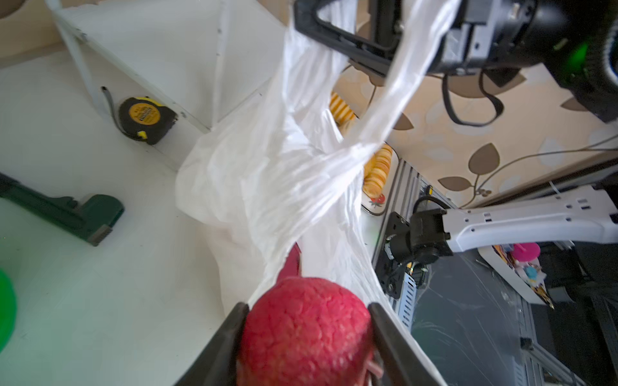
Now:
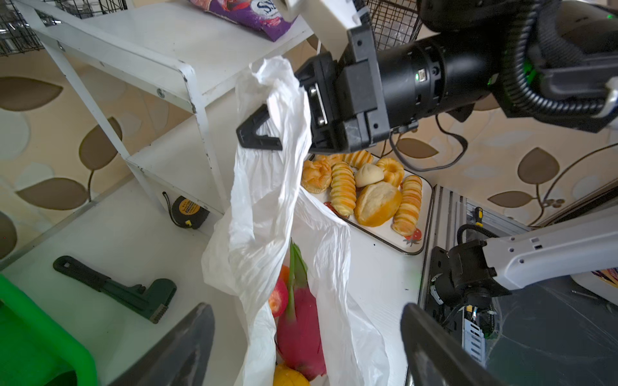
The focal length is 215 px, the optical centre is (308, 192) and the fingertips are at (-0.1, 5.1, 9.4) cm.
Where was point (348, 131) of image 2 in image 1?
[448, 42]
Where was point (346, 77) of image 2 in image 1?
out of view
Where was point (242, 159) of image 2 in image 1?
[293, 43]
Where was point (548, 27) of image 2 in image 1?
out of view
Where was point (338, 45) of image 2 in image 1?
out of view
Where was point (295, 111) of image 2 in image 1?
out of view
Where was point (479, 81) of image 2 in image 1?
[551, 42]
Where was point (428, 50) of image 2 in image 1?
out of view
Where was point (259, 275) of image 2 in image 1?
[325, 185]
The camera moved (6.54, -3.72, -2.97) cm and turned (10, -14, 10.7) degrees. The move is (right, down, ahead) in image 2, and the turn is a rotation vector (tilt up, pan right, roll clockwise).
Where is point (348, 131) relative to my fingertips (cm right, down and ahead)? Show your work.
Same point in image 1: (448, 42)
Lens distortion: small
With the camera's turn undone = (448, 42) rotated by (-10, 14, -10.7) degrees = (482, 42)
Disparity in x = 482 - 348 = 134 px
Pixels from centre = 482 - 308 = 174 px
Depth = (focal length * move right - pixels from centre * move ahead) / disparity = (215 * 6.54 - 174 * (-2.97)) / 134 = (1406.1 - (-516.78)) / 134 = 1922.88 / 134 = 14.3 cm
Right of the camera ≈ 2.7 cm
Down from the camera ≈ -3.8 cm
From the fingertips = (right, down, depth) - fingertips = (2.7, -3.8, 14.3) - (-0.1, 5.1, 9.4) = (2.8, -8.9, 4.9) cm
Is that point where the fingertips would close? no
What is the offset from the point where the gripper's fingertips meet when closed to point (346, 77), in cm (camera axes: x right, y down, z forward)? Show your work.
Same point in image 1: out of view, so can't triangulate
Depth ≈ 12.8 cm
Right of the camera ≈ 2.2 cm
Down from the camera ≈ -6.4 cm
From the fingertips = (right, down, depth) - fingertips = (2.2, -6.4, 12.8) - (-0.1, 5.1, 9.4) = (2.3, -11.5, 3.4) cm
Is that point where the fingertips would close? no
